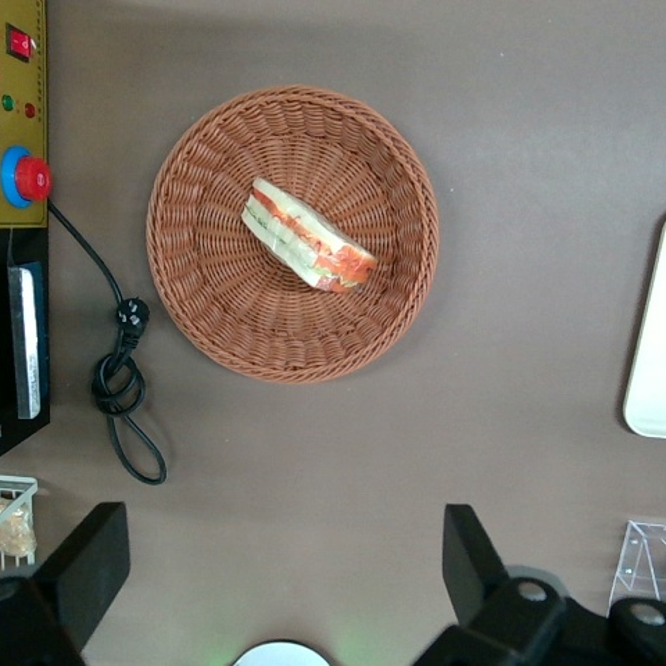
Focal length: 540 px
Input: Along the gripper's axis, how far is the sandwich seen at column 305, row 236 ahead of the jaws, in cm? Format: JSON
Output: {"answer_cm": 33.7}
